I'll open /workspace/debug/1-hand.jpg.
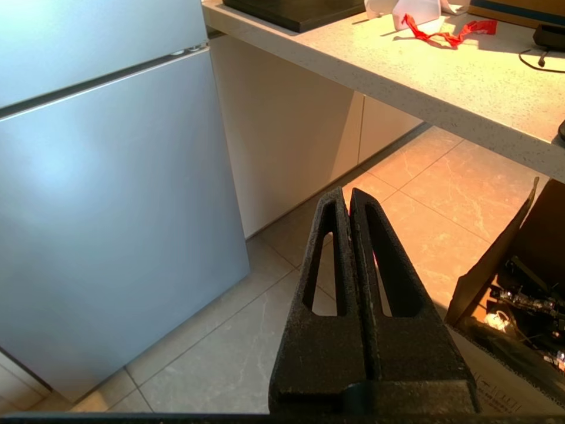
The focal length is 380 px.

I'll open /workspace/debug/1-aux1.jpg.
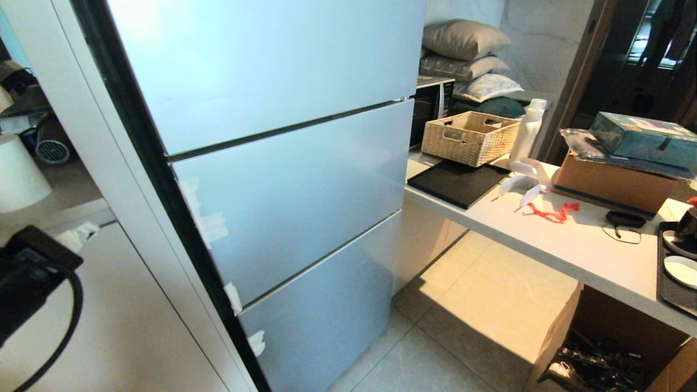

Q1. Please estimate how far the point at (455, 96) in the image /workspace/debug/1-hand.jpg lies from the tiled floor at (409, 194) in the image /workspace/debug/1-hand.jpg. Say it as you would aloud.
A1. one hundred ten centimetres

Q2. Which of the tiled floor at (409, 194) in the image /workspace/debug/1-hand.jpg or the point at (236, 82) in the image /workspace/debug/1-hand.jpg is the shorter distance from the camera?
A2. the point at (236, 82) in the image /workspace/debug/1-hand.jpg

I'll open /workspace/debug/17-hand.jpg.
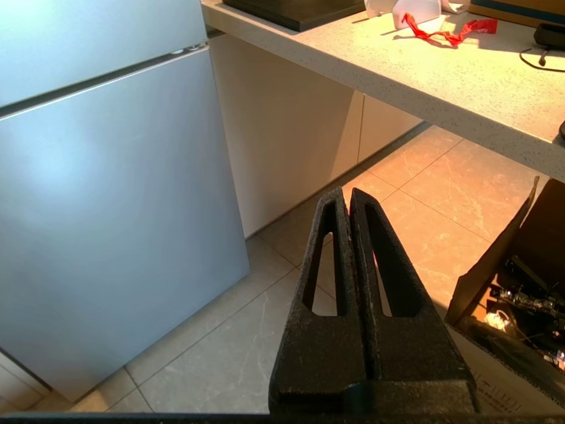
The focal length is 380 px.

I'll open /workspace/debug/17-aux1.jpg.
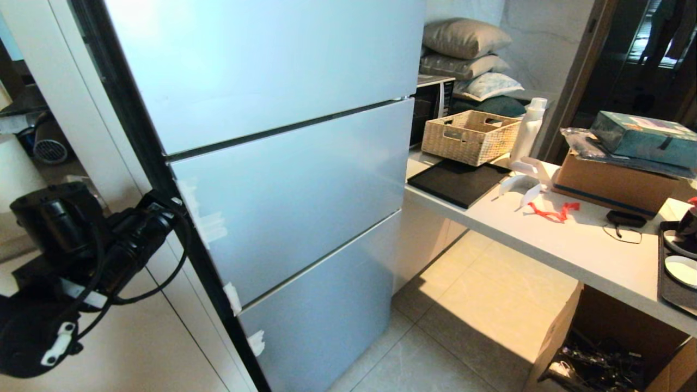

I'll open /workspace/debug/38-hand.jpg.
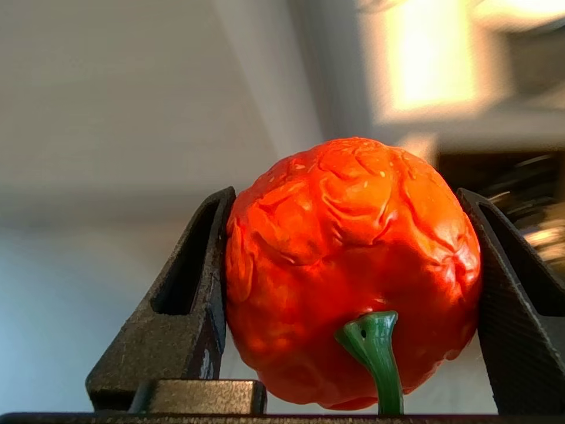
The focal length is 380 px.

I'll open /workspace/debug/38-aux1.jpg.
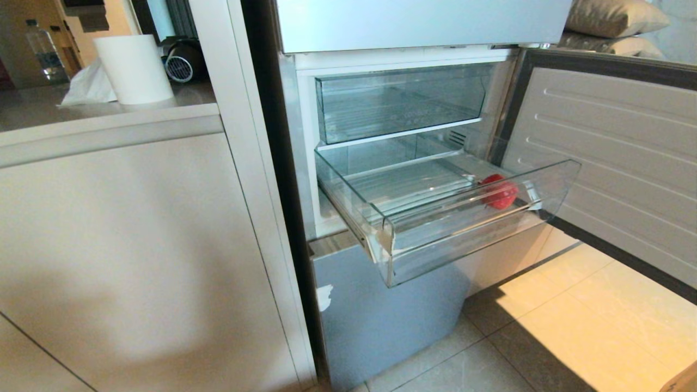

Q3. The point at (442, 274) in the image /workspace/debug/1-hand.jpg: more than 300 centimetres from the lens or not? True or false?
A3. false

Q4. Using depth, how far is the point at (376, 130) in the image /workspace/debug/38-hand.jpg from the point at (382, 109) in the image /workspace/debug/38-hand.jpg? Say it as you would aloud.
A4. two centimetres

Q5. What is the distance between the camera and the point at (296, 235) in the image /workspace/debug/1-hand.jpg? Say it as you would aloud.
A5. one hundred forty-four centimetres

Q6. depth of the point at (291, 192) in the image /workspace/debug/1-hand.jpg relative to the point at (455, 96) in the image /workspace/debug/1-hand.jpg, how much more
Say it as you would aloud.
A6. eighty-six centimetres

